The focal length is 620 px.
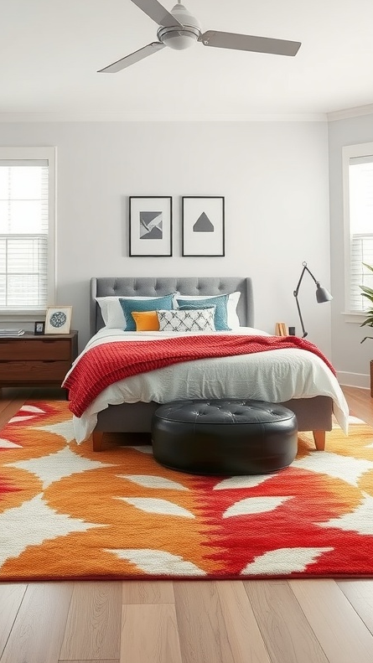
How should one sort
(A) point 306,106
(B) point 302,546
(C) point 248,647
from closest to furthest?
(C) point 248,647
(B) point 302,546
(A) point 306,106

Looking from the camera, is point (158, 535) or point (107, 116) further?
point (107, 116)

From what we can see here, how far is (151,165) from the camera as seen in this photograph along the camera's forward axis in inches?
246

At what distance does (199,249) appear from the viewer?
6.28 meters

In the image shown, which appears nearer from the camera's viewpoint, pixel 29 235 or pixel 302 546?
pixel 302 546

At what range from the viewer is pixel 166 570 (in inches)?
85.3

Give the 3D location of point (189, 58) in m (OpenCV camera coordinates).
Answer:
(0.03, -2.08, 4.65)

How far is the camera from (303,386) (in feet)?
12.0

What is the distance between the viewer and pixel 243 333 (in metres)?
5.00

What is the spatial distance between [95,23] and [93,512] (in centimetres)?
313

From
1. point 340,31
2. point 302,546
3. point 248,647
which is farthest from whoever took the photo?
point 340,31

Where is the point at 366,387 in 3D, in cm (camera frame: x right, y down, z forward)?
(178, 55, 615)

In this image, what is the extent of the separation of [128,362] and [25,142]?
359cm

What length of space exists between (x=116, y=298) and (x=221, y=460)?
303 centimetres

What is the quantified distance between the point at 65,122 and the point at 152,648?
217 inches

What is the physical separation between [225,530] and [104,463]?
3.79 ft

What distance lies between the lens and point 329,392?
3659 millimetres

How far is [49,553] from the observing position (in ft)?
7.43

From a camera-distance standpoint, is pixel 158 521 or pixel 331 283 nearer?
pixel 158 521

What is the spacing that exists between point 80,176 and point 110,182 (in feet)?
1.00

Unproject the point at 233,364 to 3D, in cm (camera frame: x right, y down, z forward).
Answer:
(28, 19, 367)

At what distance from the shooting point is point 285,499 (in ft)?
9.30

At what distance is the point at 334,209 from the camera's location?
20.7 ft
